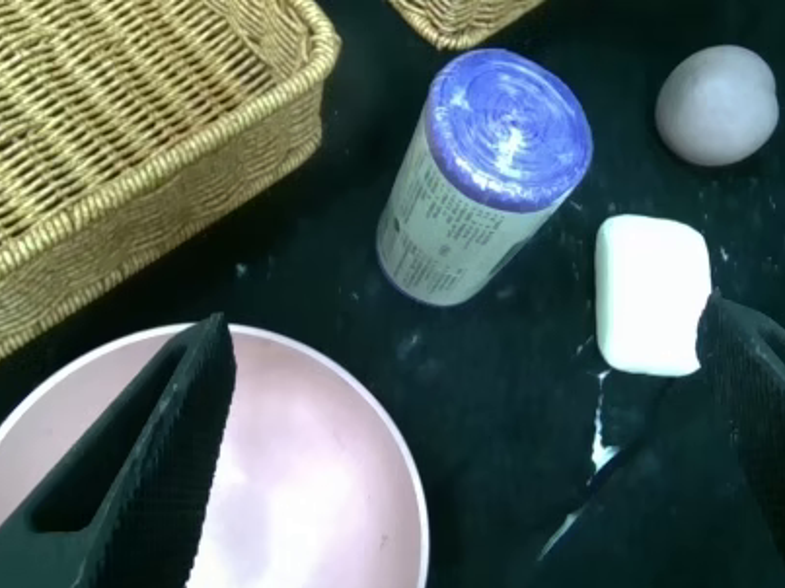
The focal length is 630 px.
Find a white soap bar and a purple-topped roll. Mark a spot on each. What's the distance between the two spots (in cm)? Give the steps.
White soap bar: pixel (653, 273), depth ≈ 33.4 cm
Purple-topped roll: pixel (497, 158), depth ≈ 22.0 cm
Gap in the image plane ≈ 10.2 cm
Depth gap = 33.4 − 22.0 = 11.4 cm
Total distance = √(gap in the image plane² + depth gap²) = √(10.2² + 11.4²) = 15.3 cm
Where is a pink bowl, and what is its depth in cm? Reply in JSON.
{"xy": [306, 581], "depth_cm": 26.7}
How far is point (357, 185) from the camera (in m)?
0.332
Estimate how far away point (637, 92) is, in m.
0.393
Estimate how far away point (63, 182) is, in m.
0.290
